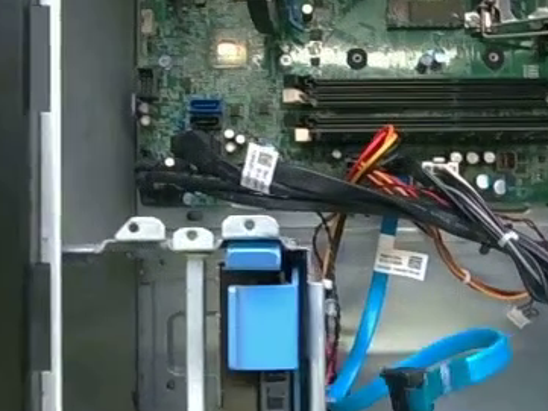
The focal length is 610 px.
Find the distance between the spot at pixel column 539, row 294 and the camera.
It's about 25.8 cm away.
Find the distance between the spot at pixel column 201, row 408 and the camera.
It's about 19.0 cm away.
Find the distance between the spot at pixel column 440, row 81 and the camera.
It's about 32.1 cm away.
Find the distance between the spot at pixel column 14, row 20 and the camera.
It's about 18.0 cm away.
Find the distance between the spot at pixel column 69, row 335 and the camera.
It's about 24.6 cm away.
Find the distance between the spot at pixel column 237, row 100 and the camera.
It's about 33.5 cm away.
